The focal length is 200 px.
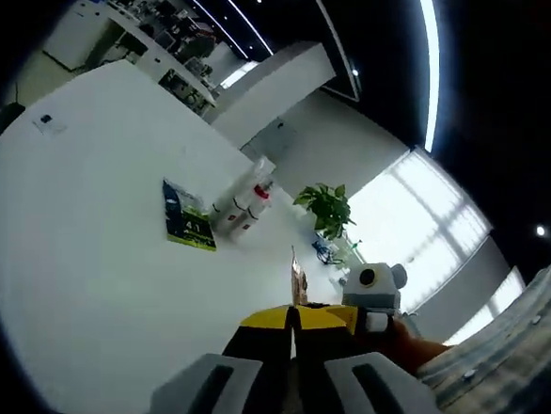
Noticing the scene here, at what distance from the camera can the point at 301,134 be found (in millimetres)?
3324

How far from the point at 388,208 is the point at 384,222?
208 millimetres

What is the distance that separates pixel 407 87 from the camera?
191.5 cm

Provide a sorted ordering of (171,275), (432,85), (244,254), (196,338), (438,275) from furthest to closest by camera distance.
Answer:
1. (438,275)
2. (432,85)
3. (244,254)
4. (171,275)
5. (196,338)

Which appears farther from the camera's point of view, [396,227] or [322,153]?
[322,153]

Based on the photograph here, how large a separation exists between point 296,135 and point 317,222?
8.590 feet

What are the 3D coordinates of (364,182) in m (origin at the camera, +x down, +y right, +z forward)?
(-0.360, 1.240, 2.583)

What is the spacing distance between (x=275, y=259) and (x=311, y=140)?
9.712ft

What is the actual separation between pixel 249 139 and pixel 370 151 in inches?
75.11

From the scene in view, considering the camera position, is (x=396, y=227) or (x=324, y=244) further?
(x=396, y=227)

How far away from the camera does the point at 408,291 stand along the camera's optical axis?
1874mm

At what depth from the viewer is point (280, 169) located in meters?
3.259

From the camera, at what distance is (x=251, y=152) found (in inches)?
144.68

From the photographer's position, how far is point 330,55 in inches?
93.92

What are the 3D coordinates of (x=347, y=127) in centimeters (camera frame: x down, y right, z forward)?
(-133.7, 117.2, 297.1)

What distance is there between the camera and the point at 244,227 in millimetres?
432

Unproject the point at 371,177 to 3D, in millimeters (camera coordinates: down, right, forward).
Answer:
(-430, 1350, 2552)

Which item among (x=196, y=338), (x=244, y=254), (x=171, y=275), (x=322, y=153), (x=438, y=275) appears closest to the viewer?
(x=196, y=338)

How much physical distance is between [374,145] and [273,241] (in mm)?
2724

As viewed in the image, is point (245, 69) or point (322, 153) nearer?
point (322, 153)

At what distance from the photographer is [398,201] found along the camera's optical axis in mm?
2302

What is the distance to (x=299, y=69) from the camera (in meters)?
2.391

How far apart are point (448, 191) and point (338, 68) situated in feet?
8.430
